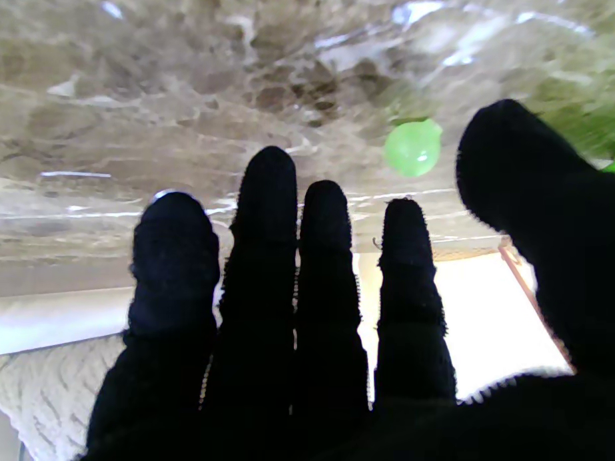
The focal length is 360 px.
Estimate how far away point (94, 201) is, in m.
0.186
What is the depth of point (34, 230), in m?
0.224
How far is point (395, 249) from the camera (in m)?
0.114
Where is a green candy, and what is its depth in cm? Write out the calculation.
Location: (412, 143)
Edge pixels: (384, 147), (440, 147)
Apparent size = 440 - 384 = 56 px
Physical size: about 2.1 cm
Distance from the camera = focal length * physical size / apparent size = 360 * 2.1 / 56 = 13.5 cm
